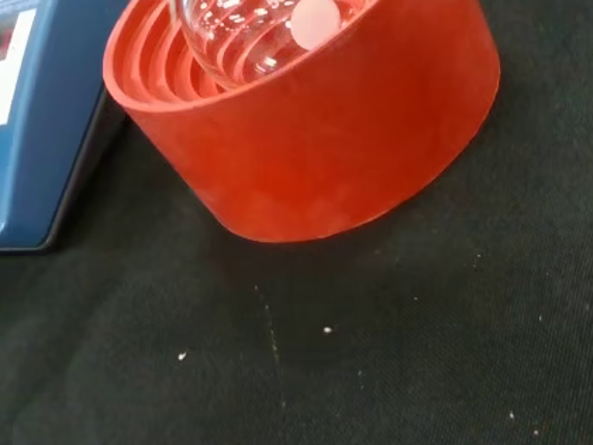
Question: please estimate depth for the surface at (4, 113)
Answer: Roughly 0.263 meters.

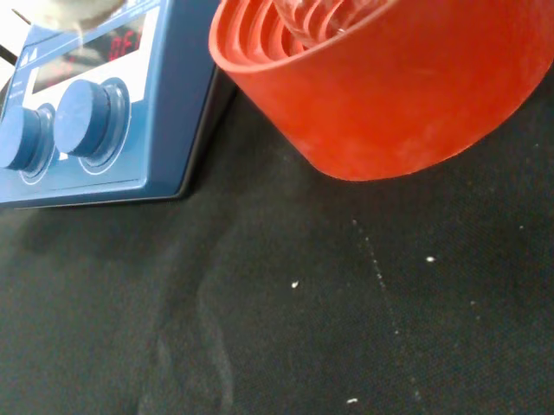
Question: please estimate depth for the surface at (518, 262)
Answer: Roughly 0.121 meters.

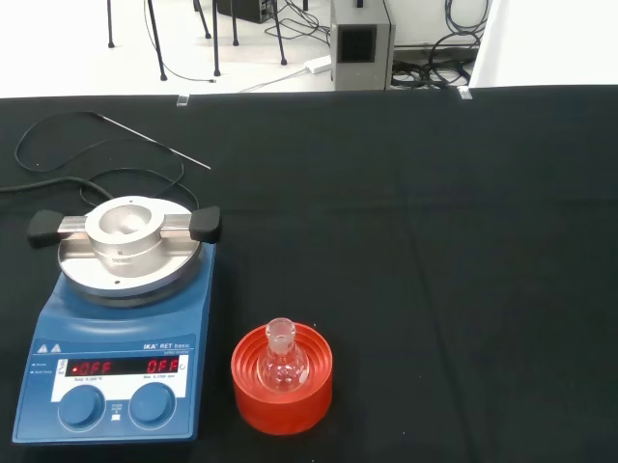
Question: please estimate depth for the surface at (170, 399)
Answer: Roughly 0.531 meters.

